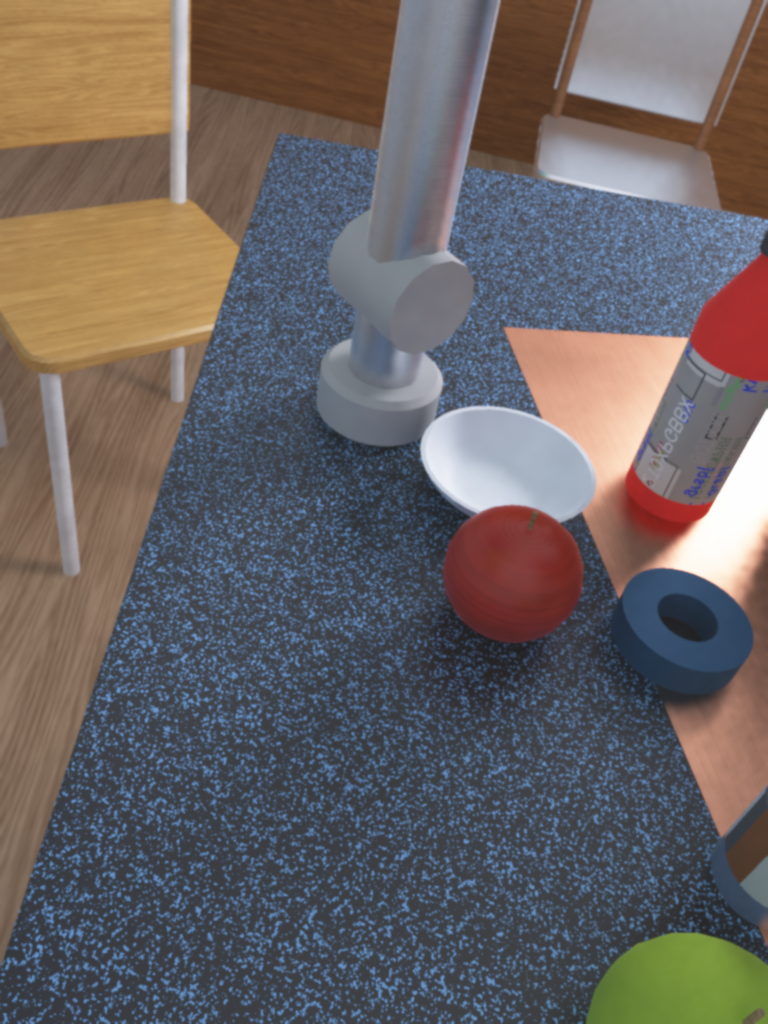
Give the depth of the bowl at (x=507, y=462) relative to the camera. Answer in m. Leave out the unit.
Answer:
0.558
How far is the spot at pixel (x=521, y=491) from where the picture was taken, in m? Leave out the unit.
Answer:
0.540
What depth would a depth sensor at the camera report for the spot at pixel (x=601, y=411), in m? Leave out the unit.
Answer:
0.622
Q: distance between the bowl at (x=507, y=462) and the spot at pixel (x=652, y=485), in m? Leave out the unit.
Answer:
0.088
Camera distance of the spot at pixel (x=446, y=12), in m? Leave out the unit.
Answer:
0.399
